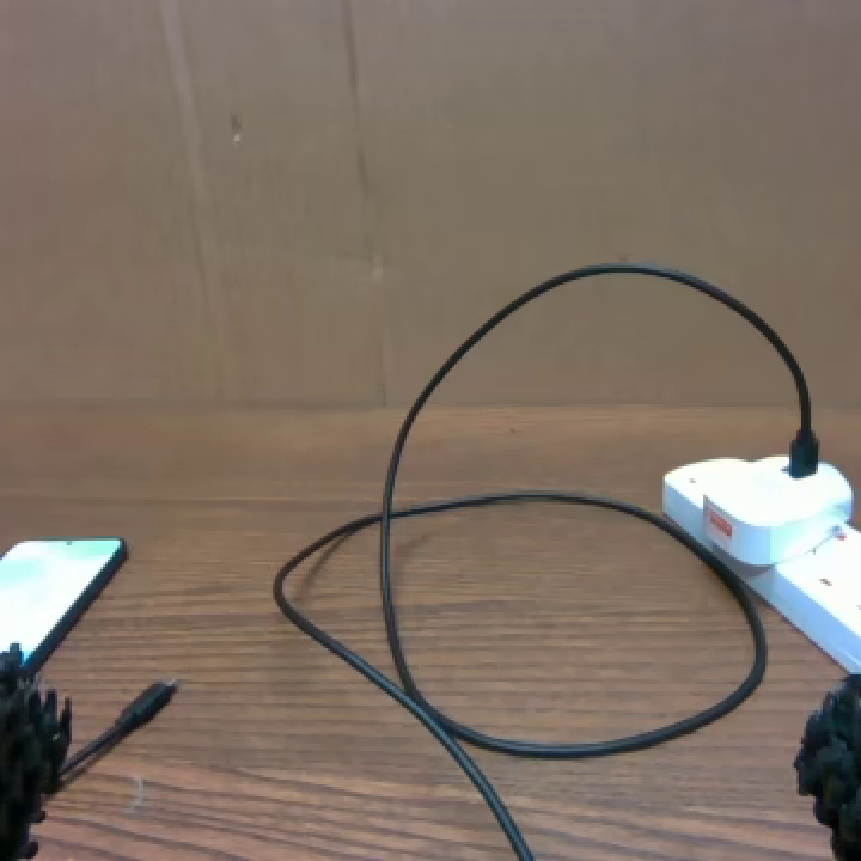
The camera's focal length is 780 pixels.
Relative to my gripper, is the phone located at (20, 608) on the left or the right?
Left.
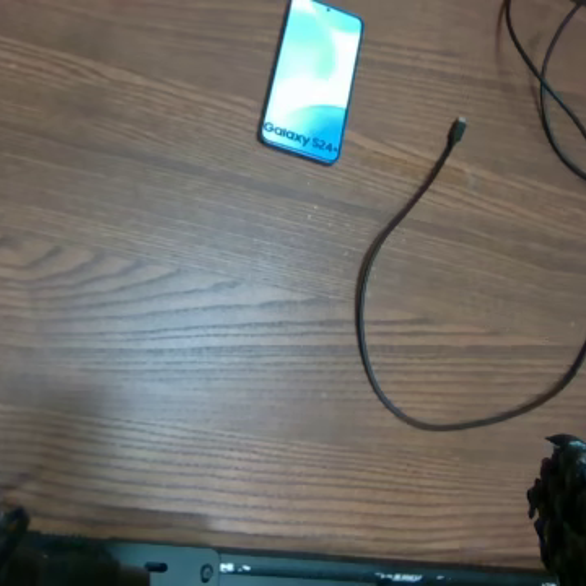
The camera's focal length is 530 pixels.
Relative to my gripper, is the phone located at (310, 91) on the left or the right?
Right.
